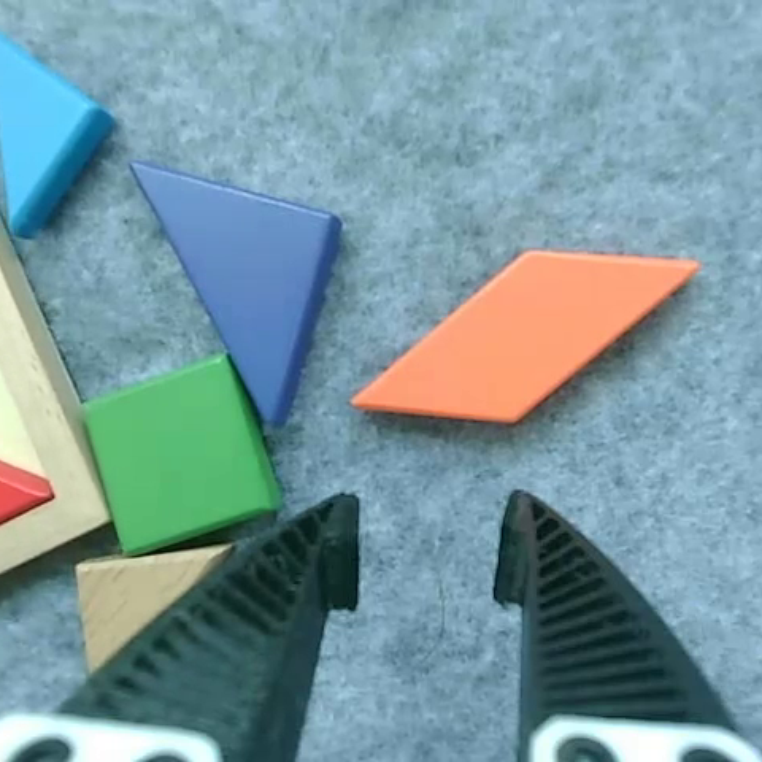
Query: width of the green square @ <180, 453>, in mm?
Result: About 37 mm.
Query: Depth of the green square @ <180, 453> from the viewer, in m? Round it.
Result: About 0.16 m.
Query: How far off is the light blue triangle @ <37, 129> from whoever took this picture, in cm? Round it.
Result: About 16 cm.
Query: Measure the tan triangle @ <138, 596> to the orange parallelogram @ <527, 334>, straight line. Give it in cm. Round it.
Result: About 10 cm.
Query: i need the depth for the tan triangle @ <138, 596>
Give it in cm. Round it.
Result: About 16 cm.
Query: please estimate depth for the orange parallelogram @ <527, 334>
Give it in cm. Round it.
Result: About 15 cm.
